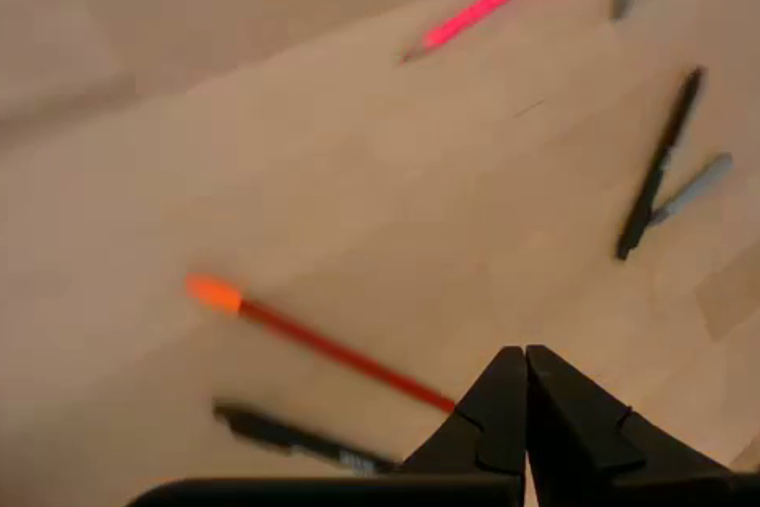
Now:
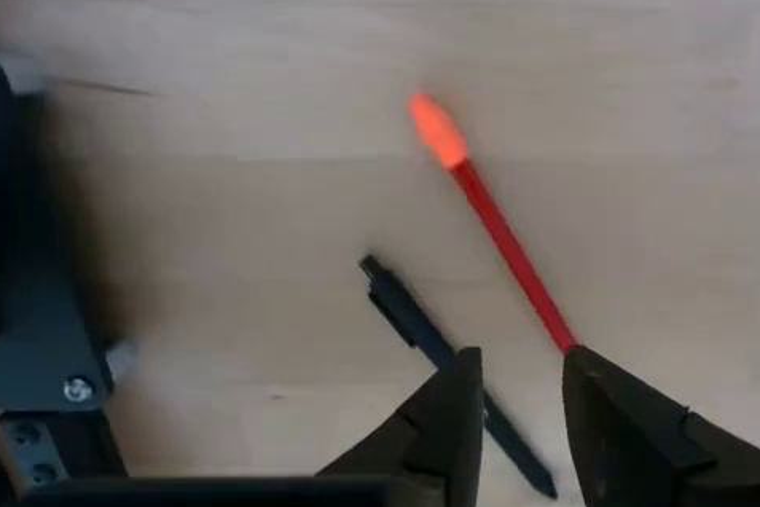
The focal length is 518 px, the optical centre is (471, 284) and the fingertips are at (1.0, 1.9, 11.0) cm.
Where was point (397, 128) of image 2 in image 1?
[186, 305]
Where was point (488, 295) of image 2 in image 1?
[321, 382]
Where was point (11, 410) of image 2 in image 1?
out of view
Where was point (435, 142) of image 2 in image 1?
[217, 300]
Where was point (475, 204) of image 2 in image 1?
[278, 327]
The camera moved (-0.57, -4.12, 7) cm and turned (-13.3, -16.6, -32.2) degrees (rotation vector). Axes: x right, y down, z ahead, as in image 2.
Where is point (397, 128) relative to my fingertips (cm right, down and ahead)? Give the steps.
Match in image 1: (186, 305)
Lens distortion: small
With the camera's turn undone = (186, 305) rotated by (13.3, 16.6, 32.2) degrees = (406, 85)
Disparity in y = 85 − 128 = -43 px
Pixels from centre = 85 − 284 = -199 px
Depth = (focal length × move down − pixels from centre × move ahead) ÷ disparity = (518 × (-4.12) − (-199) × 7) ÷ (-43) = (-2134.16 − (-1393)) ÷ (-43) = -741.16 ÷ (-43) = 17.2 cm
Right of the camera = (x − centre x) × depth ÷ focal length = (397 − 471) × 17.2 ÷ 518 = -2.5 cm
Down from the camera = (y − centre y) × depth ÷ focal length = (128 − 284) × 17.2 ÷ 518 = -5.2 cm
From the fingertips = (right, down, depth) − fingertips = (-2.5, -5.2, 17.2) − (1.0, 1.9, 11.0) = (-3.5, -7.1, 6.2) cm
Between the fingers? no
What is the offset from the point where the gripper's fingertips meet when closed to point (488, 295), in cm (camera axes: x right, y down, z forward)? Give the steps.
Match in image 1: (321, 382)
Lens distortion: small
With the camera's turn undone = (321, 382) rotated by (13.3, 16.6, 32.2) degrees = (473, 214)
Disparity in y = 214 − 295 = -81 px
Pixels from centre = 214 − 284 = -70 px
Depth = (focal length × move down − pixels from centre × move ahead) ÷ disparity = (518 × (-4.12) − (-70) × 7) ÷ (-81) = (-2134.16 − (-490)) ÷ (-81) = -1644.16 ÷ (-81) = 20.3 cm
Right of the camera = (x − centre x) × depth ÷ focal length = (488 − 471) × 20.3 ÷ 518 = 0.7 cm
Down from the camera = (y − centre y) × depth ÷ focal length = (295 − 284) × 20.3 ÷ 518 = 0.4 cm
From the fingertips = (right, down, depth) − fingertips = (0.7, 0.4, 20.3) − (1.0, 1.9, 11.0) = (-0.3, -1.5, 9.3) cm
Between the fingers? no
